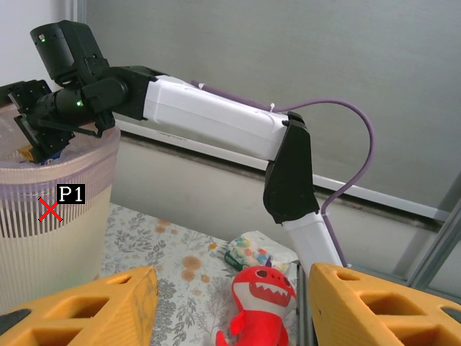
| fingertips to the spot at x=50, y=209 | 362 millimeters. |
